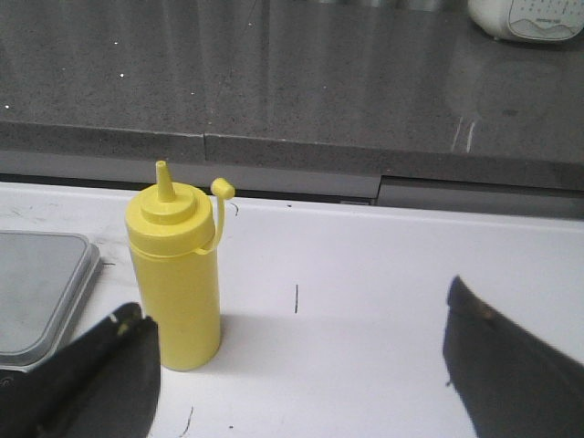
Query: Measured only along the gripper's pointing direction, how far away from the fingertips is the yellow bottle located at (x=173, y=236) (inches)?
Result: Estimated 6.9 in.
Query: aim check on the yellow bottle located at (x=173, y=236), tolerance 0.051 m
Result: No.
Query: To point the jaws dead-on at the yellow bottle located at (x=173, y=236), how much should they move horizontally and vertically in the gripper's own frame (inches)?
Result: Move 3.2 in left and 2.0 in down.
